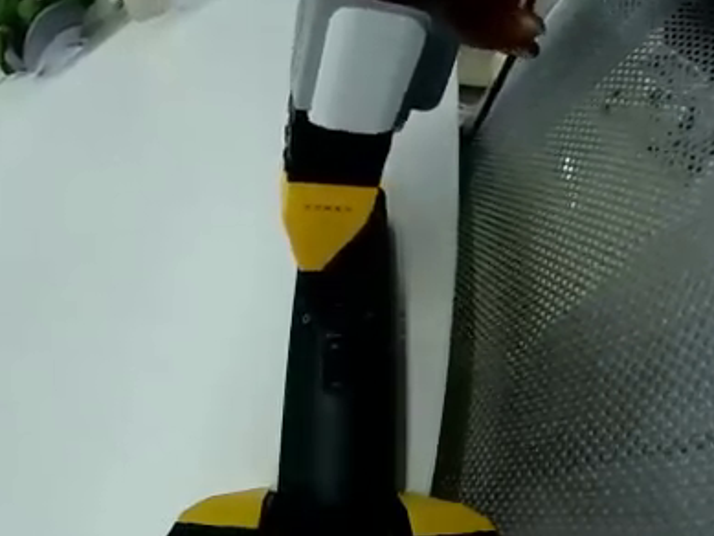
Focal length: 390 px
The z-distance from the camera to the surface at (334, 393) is 11.9 cm.
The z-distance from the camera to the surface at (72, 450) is 11.7 cm.
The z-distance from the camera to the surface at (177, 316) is 15.3 cm.
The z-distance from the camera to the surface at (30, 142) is 23.8 cm.
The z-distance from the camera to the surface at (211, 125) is 22.7 cm.
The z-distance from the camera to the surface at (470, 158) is 20.5 cm.
